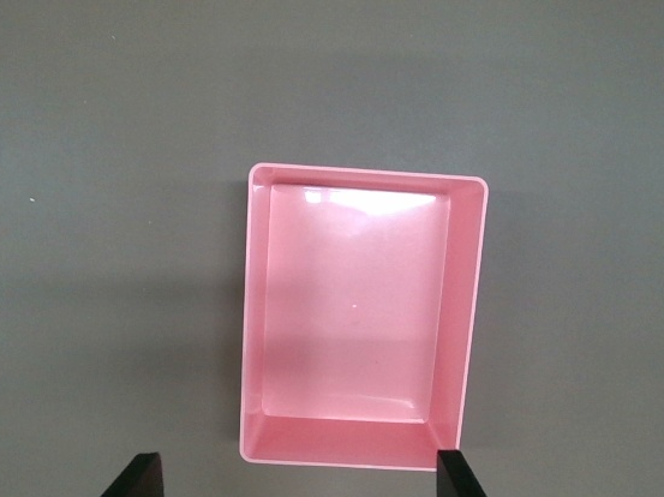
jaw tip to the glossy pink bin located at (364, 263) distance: 0.424 m
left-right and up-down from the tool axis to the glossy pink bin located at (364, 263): right: 0.056 m, then up: 0.044 m
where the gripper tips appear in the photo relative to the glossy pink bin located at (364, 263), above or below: below
